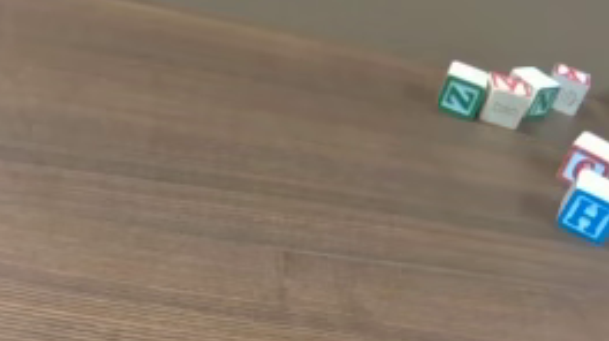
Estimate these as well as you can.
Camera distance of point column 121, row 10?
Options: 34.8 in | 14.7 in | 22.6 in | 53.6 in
22.6 in
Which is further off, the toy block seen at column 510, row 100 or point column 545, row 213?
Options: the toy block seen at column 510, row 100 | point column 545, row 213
the toy block seen at column 510, row 100
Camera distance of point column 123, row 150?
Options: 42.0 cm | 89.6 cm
42.0 cm
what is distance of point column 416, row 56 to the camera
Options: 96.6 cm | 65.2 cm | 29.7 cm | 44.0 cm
65.2 cm
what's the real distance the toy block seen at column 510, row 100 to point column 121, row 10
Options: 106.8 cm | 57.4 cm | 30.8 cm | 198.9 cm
30.8 cm
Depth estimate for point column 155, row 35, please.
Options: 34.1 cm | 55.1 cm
55.1 cm
